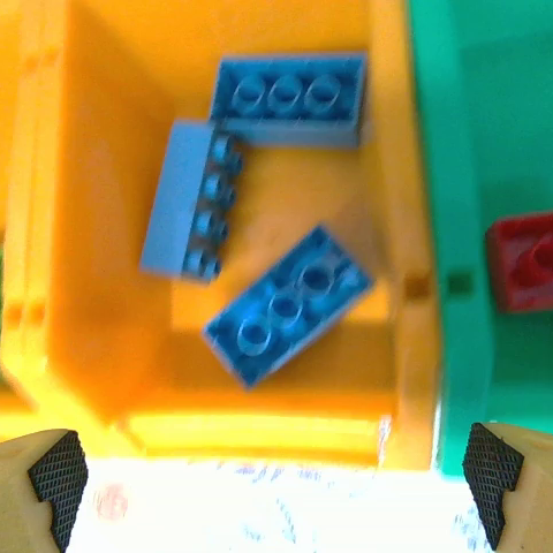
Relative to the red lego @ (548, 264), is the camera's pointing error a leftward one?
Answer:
yes
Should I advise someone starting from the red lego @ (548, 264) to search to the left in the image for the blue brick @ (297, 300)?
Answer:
yes
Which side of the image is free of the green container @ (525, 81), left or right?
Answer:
left
